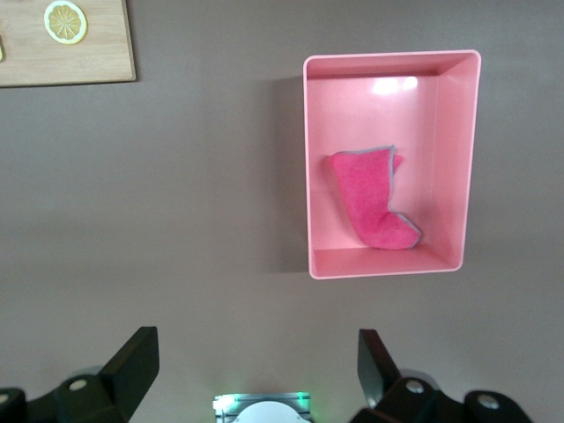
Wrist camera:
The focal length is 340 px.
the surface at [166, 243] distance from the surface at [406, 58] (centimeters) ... 48.8
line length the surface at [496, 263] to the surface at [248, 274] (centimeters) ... 46.9
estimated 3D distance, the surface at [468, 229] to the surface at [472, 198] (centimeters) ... 5.8
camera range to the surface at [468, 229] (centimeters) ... 62.2
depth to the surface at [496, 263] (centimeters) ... 64.0
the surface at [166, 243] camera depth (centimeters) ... 60.6
